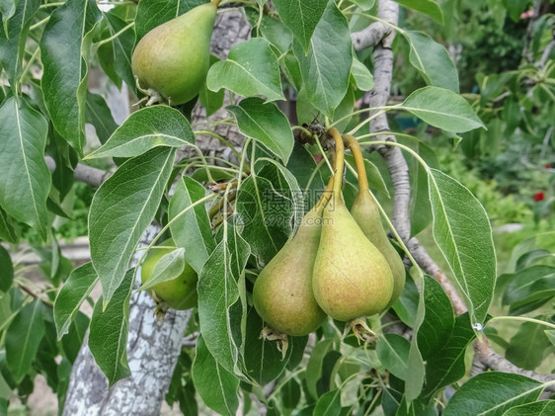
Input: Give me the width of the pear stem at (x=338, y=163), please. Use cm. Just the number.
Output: 0.5
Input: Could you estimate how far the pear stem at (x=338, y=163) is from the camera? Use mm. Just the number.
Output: 471
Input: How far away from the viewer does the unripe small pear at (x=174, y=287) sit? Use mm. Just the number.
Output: 481
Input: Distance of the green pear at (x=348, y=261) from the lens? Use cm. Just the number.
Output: 43.9
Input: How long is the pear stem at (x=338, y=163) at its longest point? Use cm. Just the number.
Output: 3.9
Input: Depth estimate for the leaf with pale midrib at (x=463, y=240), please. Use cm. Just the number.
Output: 45.7
